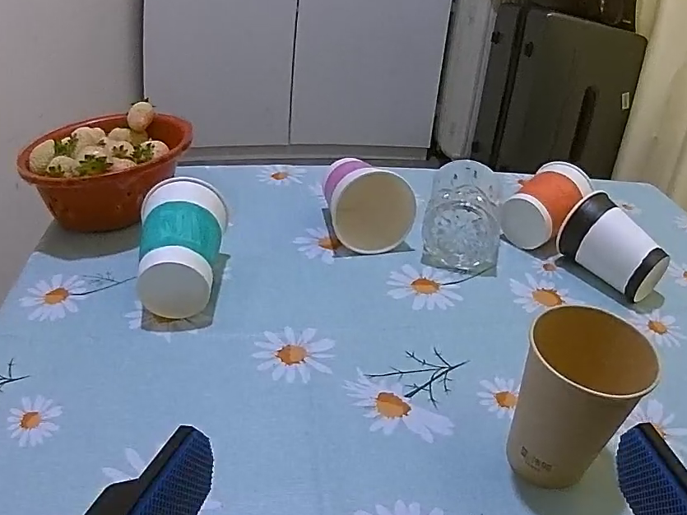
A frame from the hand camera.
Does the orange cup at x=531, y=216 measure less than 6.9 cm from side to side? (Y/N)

Y

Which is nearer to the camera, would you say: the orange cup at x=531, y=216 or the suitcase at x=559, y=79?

the orange cup

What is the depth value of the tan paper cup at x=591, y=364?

27.5 cm

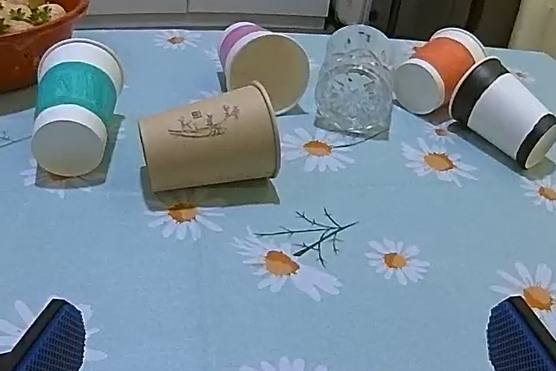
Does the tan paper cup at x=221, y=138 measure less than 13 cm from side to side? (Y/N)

Y

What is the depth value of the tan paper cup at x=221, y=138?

32.9 cm

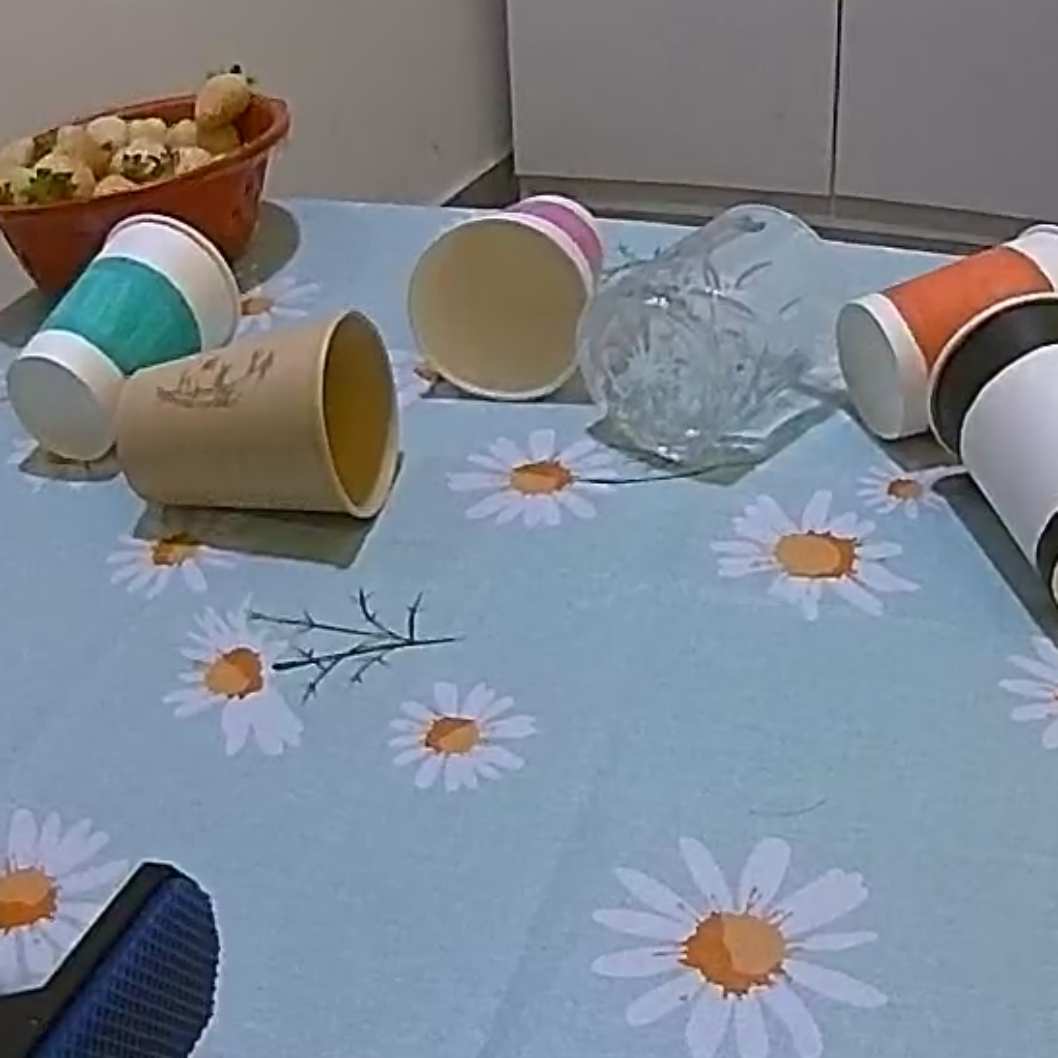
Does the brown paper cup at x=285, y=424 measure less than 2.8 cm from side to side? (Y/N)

N

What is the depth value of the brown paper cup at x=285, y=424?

36.9 cm

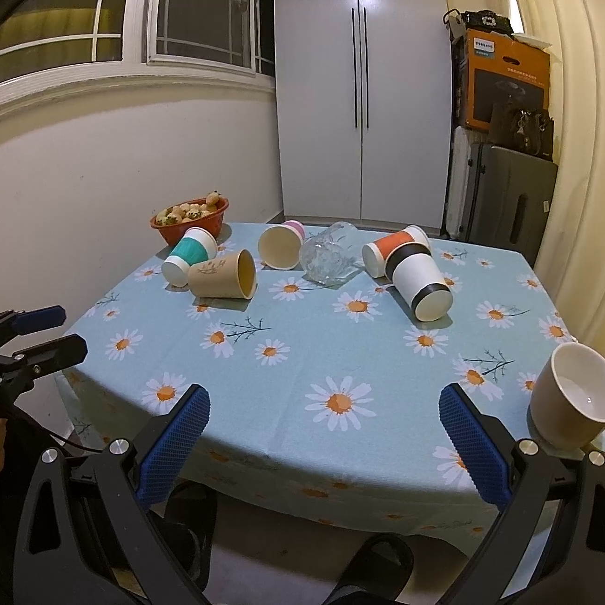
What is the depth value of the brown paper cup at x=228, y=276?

36.7 cm

